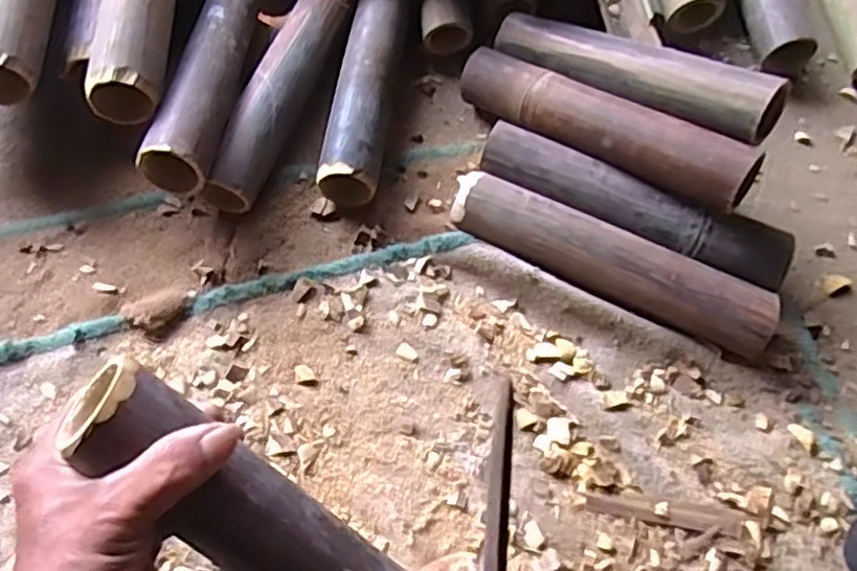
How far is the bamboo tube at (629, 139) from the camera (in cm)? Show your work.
Edges: (460, 76), (751, 185)
Physical span ≈ 27.7 cm
Span in the image = √((751 − 460)² + (185 − 76)²) = 311 px
Focal length ≈ 710 px
Distance from the camera = focal length × physical span / span in the image = 710 × 27.7 / 311 = 63.2 cm
